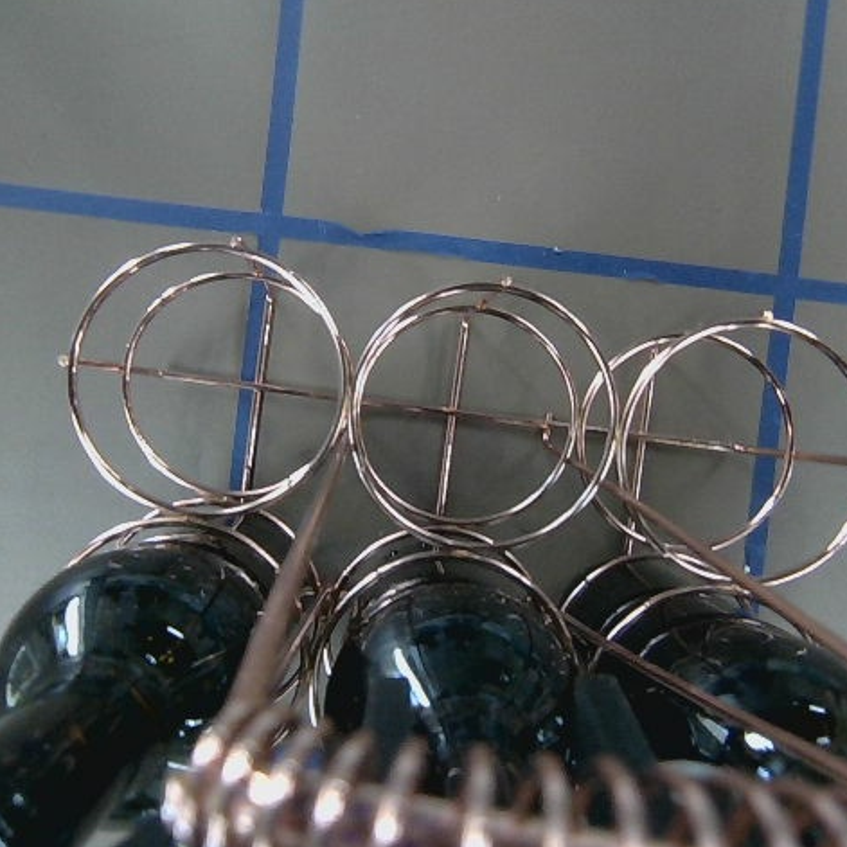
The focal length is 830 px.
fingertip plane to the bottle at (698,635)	104 millimetres
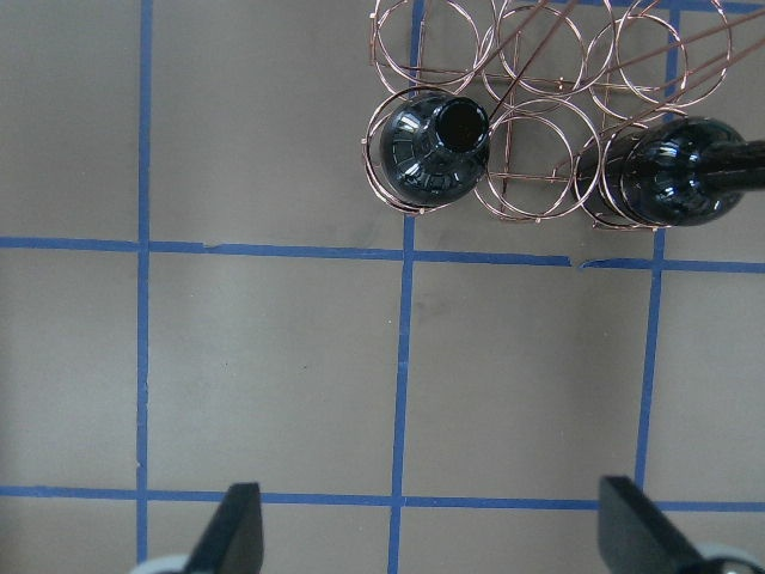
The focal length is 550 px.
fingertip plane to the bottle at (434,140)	116 millimetres
